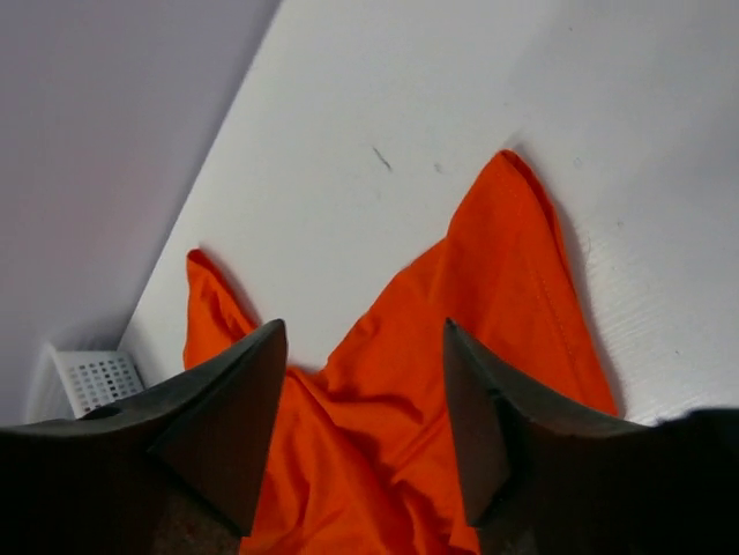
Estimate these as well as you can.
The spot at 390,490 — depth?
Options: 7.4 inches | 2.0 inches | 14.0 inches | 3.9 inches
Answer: 14.0 inches
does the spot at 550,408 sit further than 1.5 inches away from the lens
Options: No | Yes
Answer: Yes
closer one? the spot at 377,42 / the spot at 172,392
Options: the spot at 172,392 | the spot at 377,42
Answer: the spot at 172,392
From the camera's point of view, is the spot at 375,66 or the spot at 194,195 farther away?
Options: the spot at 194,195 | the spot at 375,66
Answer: the spot at 194,195
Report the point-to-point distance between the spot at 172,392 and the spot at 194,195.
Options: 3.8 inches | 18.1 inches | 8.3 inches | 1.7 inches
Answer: 18.1 inches
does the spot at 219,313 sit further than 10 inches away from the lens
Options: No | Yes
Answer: Yes
